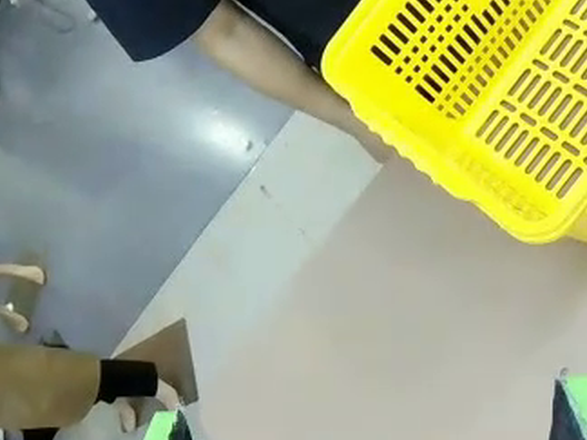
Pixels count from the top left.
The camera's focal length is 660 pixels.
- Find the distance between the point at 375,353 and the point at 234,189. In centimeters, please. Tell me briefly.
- From the point at 375,353 to the point at 234,189 it is 155.8 cm.
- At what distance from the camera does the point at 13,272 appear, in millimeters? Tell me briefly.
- Relative to the camera, the point at 13,272 sits at a depth of 2743 mm.
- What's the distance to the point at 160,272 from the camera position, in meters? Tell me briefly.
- Relative to the camera, the point at 160,272 sits at a depth of 2.275 m.
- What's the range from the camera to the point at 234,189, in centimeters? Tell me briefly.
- From where the picture was taken, the point at 234,189 is about 216.3 cm away.
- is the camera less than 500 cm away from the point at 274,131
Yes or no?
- Yes.
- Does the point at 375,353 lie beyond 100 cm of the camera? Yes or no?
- No.
